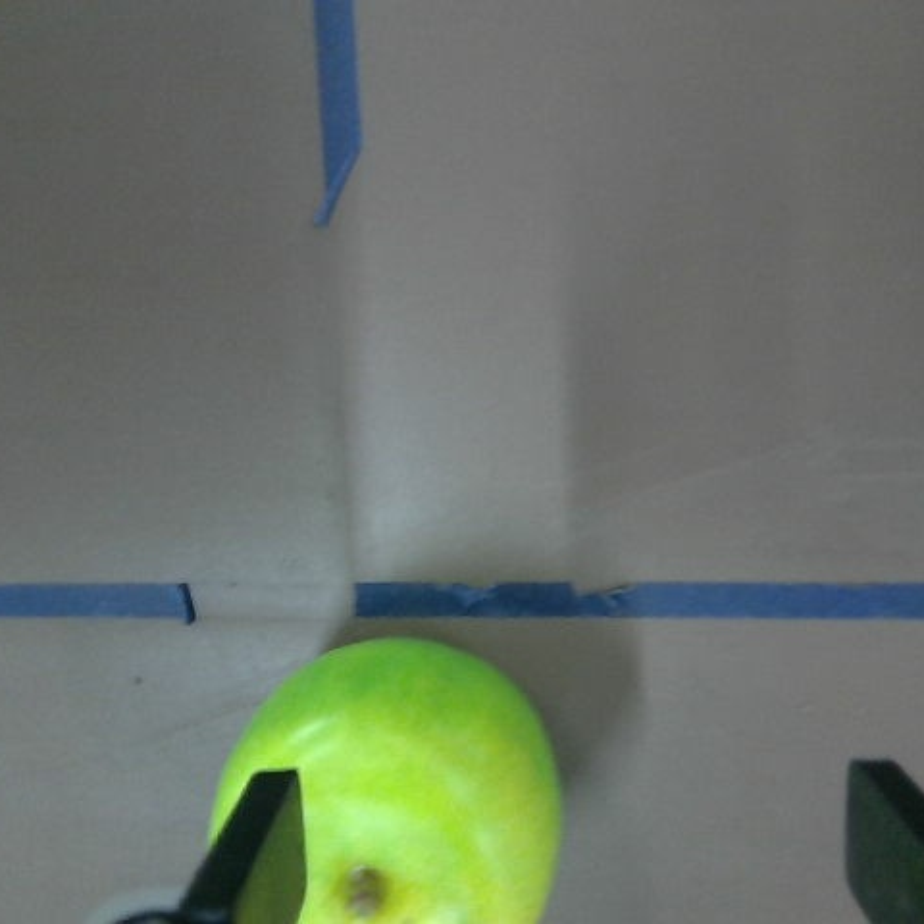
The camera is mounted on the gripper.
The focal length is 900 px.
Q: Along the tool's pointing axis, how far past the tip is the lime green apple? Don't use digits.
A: Three centimetres
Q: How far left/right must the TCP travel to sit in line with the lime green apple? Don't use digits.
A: Left: three centimetres
